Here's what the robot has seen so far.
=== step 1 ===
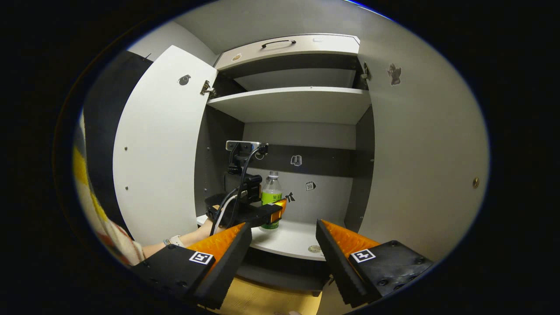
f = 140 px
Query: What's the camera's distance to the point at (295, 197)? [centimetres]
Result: 51.7 centimetres.
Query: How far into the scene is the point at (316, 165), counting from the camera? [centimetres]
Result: 49.6 centimetres.
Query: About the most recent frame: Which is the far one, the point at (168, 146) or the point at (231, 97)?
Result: The point at (231, 97).
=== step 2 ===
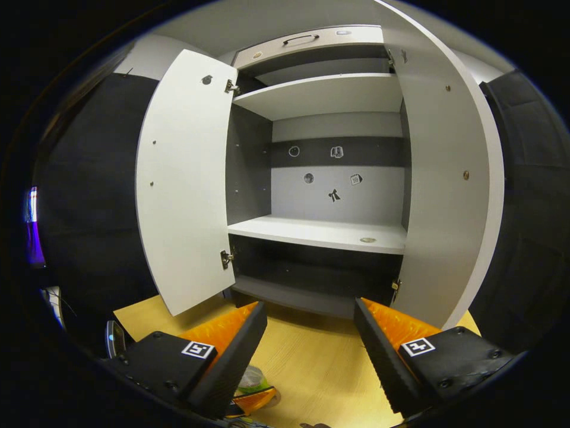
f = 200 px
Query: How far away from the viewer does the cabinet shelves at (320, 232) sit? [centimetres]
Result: 49.5 centimetres.
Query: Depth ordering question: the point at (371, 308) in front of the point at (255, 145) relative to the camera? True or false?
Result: True.
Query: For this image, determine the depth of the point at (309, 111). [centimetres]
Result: 56.2 centimetres.
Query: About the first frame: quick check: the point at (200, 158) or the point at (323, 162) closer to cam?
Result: The point at (200, 158).
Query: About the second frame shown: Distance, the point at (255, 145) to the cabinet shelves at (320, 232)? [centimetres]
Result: 39.1 centimetres.
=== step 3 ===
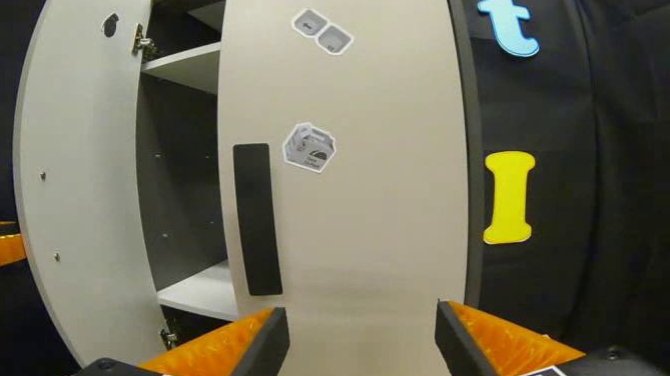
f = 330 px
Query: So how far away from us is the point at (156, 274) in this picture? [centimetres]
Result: 48.9 centimetres.
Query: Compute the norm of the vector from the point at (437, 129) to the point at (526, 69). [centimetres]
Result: 77.2 centimetres.
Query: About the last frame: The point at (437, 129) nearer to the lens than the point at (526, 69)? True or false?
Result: True.
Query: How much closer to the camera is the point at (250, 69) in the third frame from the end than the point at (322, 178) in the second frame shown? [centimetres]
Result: 24.3 centimetres.
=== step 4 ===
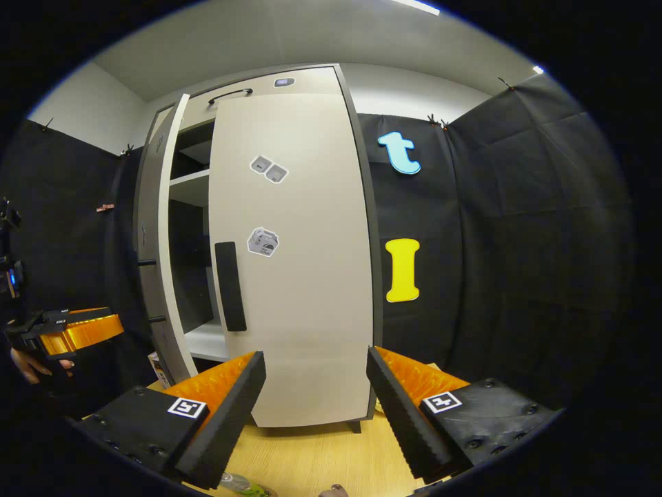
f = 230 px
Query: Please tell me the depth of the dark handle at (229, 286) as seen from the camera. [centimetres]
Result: 31.8 centimetres.
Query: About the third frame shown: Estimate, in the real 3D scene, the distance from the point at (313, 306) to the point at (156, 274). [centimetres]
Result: 32.4 centimetres.
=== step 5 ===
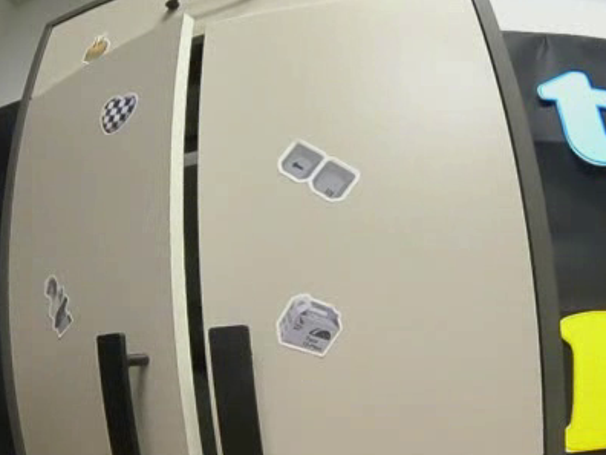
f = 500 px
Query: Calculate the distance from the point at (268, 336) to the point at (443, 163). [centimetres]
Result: 20.3 centimetres.
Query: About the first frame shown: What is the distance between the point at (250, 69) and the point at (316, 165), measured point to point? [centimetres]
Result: 45.7 centimetres.
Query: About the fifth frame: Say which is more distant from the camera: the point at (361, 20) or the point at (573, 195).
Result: The point at (573, 195).
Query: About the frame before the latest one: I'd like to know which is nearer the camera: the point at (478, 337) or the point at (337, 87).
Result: The point at (337, 87).
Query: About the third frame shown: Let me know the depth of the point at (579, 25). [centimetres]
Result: 74.1 centimetres.
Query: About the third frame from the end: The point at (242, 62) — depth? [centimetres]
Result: 31.9 centimetres.
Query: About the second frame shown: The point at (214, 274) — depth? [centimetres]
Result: 51.3 centimetres.
